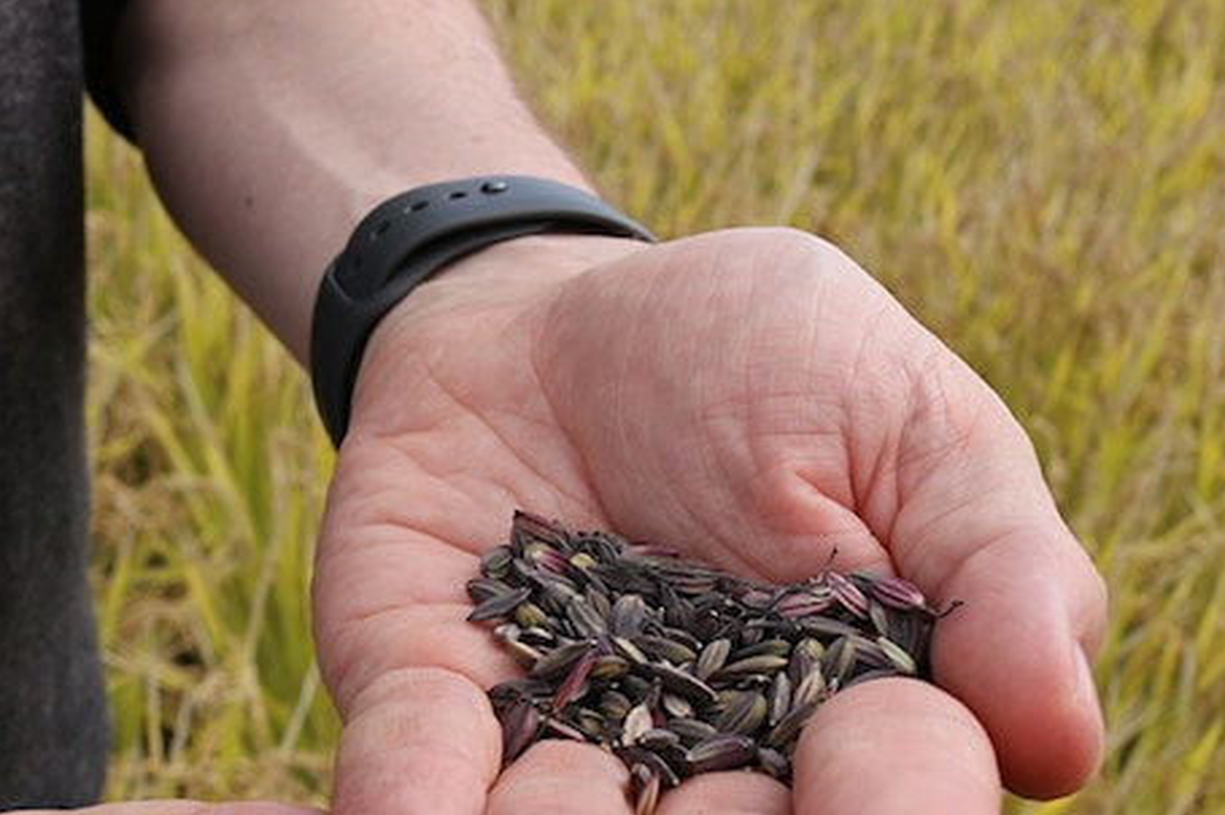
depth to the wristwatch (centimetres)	56
